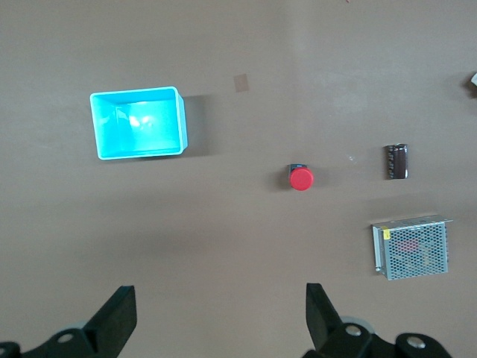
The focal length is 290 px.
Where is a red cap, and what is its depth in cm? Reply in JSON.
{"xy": [302, 178], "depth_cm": 46.7}
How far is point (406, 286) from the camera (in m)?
0.56
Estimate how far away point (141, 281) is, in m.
0.58
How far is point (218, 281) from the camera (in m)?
0.58
